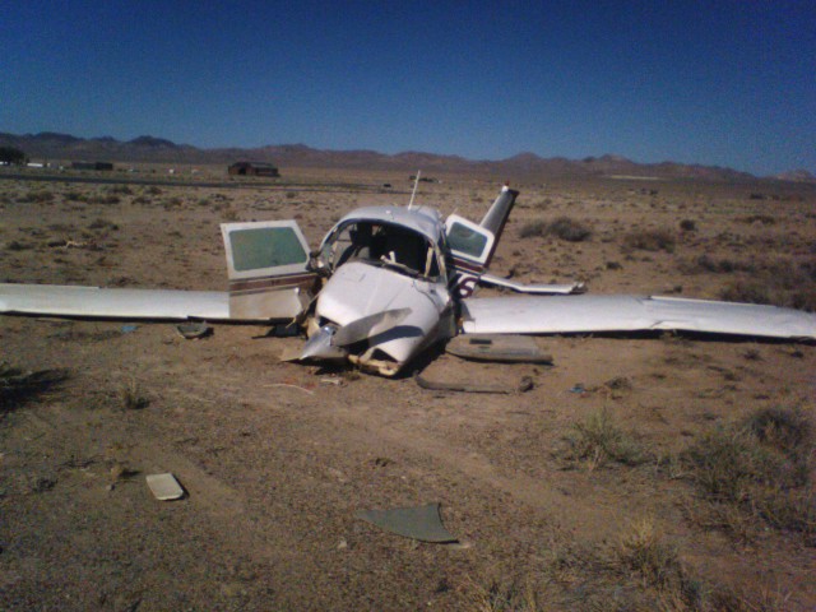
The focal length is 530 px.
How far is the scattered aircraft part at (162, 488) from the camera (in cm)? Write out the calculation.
Opposite edges: (148, 487), (183, 488)
Actual size ~ 26.5 cm
Size in the image = sqrt((183 - 148)**2 + (488 - 487)**2) = 35 px
Depth = focal length * actual size / size in the image = 530 * 26.5 / 35 = 401.3 cm
